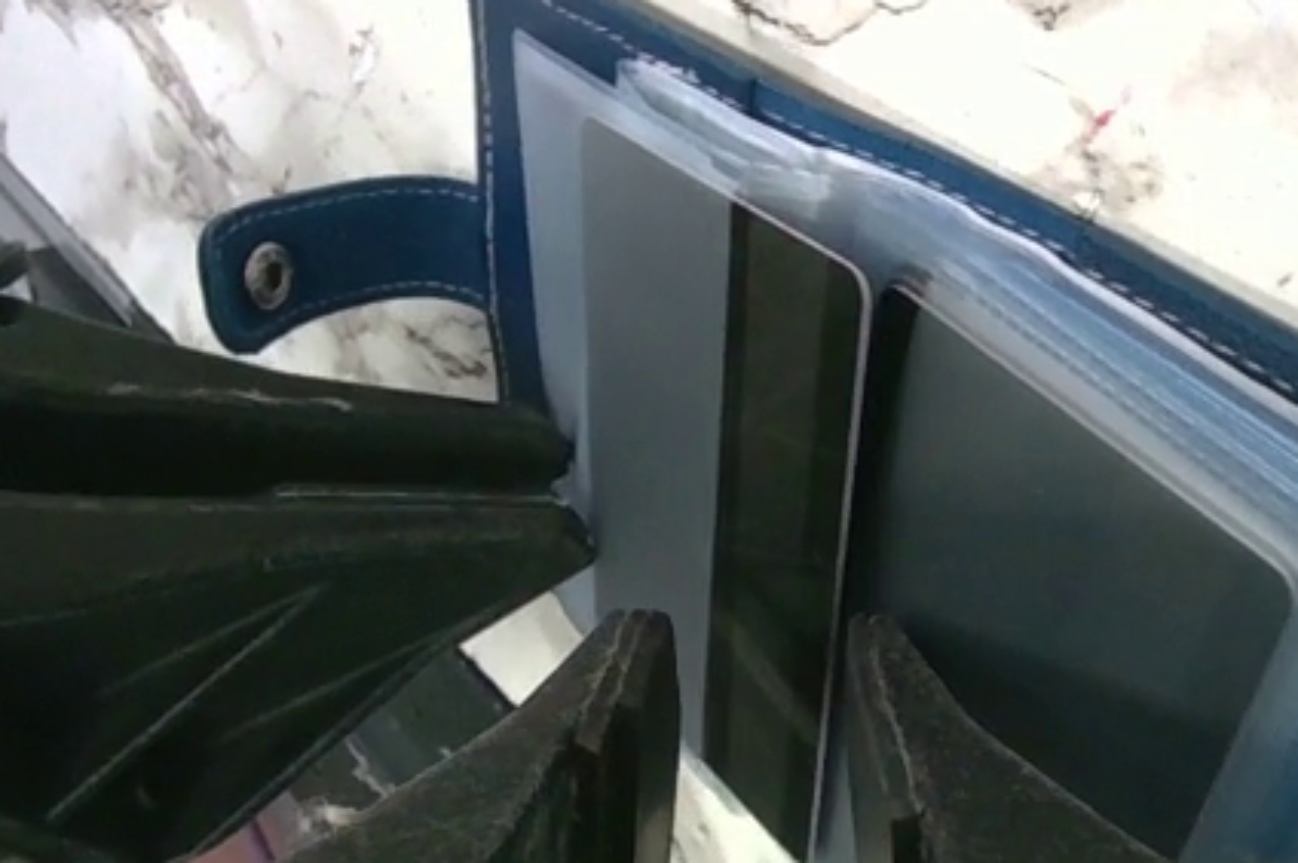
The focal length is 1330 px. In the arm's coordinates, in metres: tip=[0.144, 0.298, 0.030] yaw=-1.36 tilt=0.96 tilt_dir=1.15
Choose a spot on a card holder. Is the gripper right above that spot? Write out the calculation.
Card holder: at (335, 249)
Spot straight below the gripper: (818, 617)
Error right in the picture ≈ -0.088 m
Error up in the picture ≈ 0.033 m
Picture right, in the arm's axes = (cos(yaw), sin(yaw)) = (cos(-1.36), sin(-1.36)) = (0.209, -0.978)
Picture up, in the arm's axes = (-sin(yaw), cos(yaw)) = (0.978, 0.209)
Move = error right * picture right + error up * picture up = -0.088 * (0.209, -0.978) + 0.033 * (0.978, 0.209) = (0.014, 0.093) m
New position = tip + move = (0.144, 0.298) + (0.014, 0.093) = (0.158, 0.391) m
Distance to move = sqrt(0.014^2 + 0.093^2) = 0.094 m
Lined up (within 0.02 m)? 0.094 >= 0.02, so no
